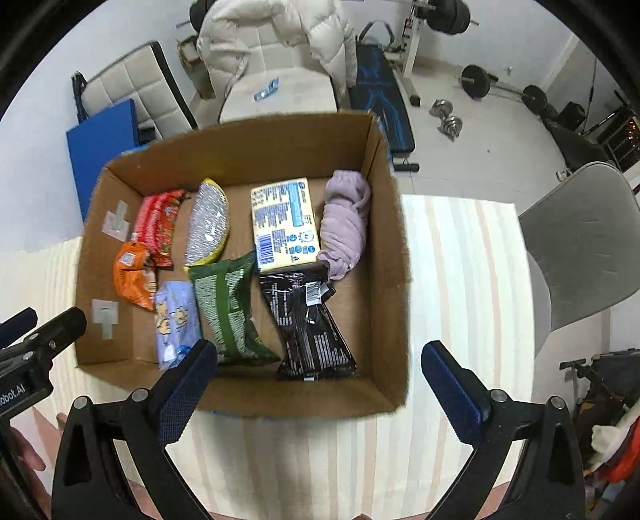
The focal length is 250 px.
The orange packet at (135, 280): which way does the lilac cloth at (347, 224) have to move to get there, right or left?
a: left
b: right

a: left

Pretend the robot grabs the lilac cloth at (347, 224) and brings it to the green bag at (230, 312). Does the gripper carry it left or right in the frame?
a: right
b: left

b: left

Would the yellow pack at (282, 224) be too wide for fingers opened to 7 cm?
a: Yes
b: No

b: No

